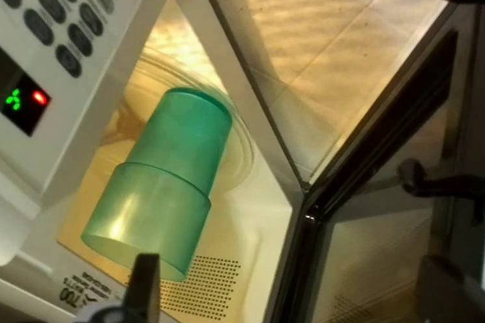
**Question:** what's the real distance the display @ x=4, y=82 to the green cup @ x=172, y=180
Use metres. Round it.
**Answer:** Measured point to point, the display @ x=4, y=82 and the green cup @ x=172, y=180 are 0.18 m apart.

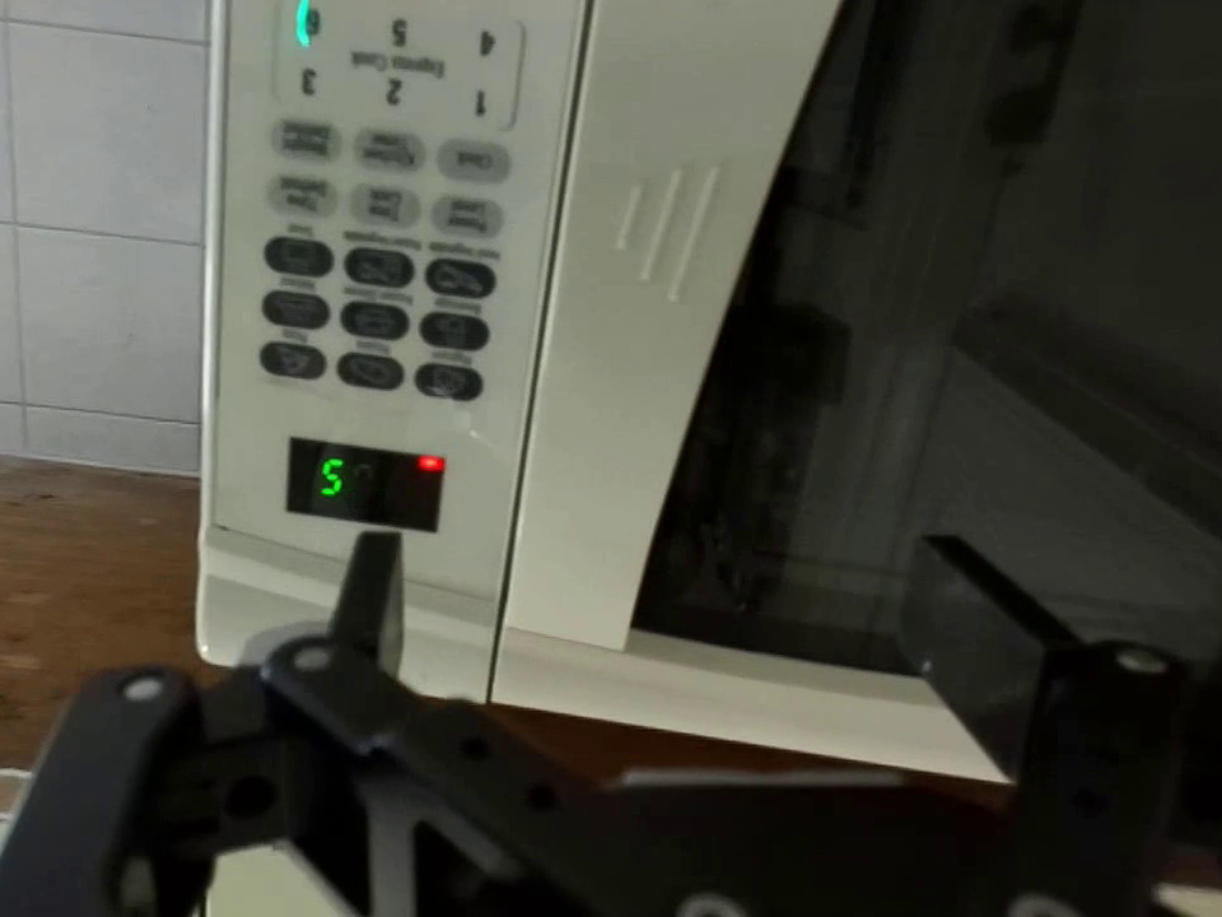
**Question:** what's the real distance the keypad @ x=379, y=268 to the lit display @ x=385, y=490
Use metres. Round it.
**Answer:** Measured point to point, the keypad @ x=379, y=268 and the lit display @ x=385, y=490 are 0.05 m apart.

